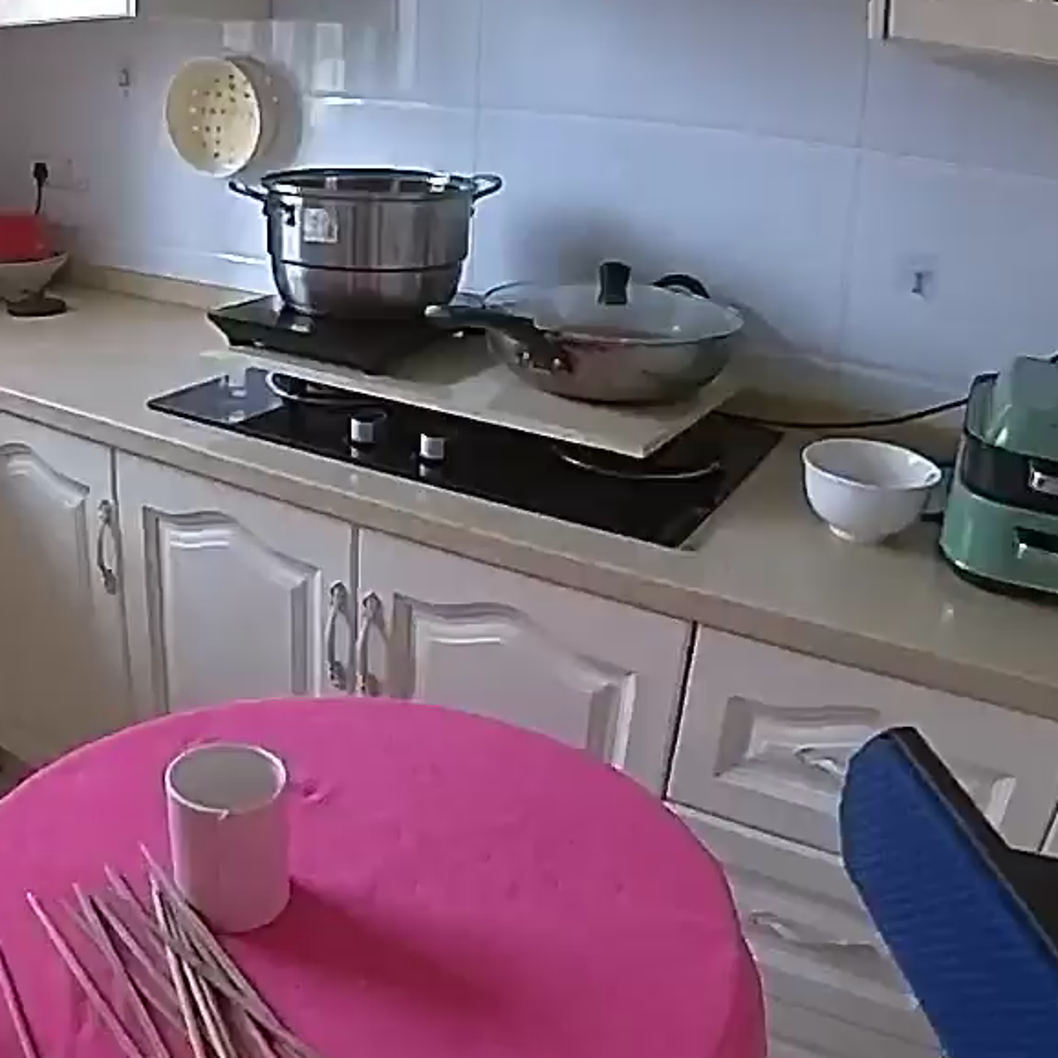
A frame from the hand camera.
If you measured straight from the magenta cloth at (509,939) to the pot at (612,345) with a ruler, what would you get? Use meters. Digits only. 0.705
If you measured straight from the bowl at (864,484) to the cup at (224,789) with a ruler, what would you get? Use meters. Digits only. 0.812
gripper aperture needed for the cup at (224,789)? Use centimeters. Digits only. 7.6
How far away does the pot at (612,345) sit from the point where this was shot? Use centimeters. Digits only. 123.6
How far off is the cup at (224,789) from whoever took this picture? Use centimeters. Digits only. 73.9
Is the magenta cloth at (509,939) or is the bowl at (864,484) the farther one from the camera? bowl
